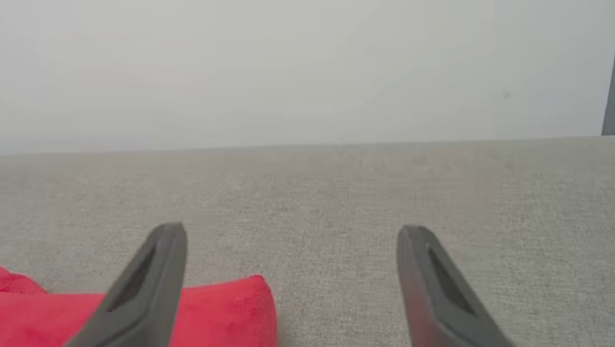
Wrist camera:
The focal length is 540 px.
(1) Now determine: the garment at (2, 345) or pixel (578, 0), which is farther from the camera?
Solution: Pixel (578, 0), it's more distant.
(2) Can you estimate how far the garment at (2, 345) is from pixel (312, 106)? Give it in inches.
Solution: Straight line: 17.5 inches.
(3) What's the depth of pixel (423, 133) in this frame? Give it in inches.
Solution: 24.2 inches.
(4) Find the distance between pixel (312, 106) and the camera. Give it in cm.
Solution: It's 61.7 centimetres away.
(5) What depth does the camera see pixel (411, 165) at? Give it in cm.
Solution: About 38.1 centimetres from the camera.
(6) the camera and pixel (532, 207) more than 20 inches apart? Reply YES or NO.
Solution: NO
